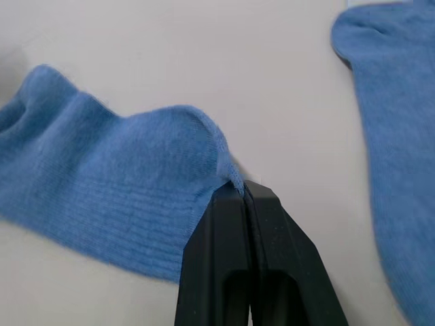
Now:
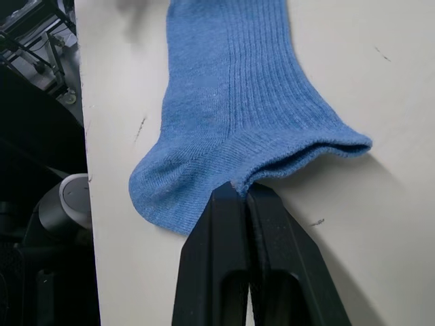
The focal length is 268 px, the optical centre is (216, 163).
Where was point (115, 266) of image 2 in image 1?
out of view
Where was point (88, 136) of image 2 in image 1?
out of view
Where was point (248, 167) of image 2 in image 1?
moved
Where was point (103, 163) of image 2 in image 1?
out of view
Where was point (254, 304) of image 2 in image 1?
on the gripper
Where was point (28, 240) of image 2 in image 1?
out of view
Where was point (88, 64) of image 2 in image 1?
out of view
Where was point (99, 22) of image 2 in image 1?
out of view
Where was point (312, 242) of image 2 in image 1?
on the gripper
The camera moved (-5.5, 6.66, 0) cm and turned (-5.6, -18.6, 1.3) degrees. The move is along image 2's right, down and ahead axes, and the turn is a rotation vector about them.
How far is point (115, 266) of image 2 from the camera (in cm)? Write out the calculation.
Same point in image 1: out of view, so can't triangulate
Depth by eye ~ 13.1 cm
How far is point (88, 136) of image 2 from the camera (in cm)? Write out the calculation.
Same point in image 1: out of view, so can't triangulate
Depth by eye ~ 18.2 cm
